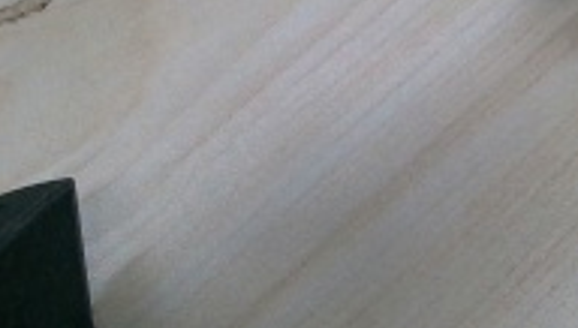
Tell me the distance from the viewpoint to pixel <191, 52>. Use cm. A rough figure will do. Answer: 12 centimeters
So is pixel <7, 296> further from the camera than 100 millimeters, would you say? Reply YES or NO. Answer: NO
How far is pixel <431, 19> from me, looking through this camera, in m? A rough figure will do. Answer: 0.12 meters
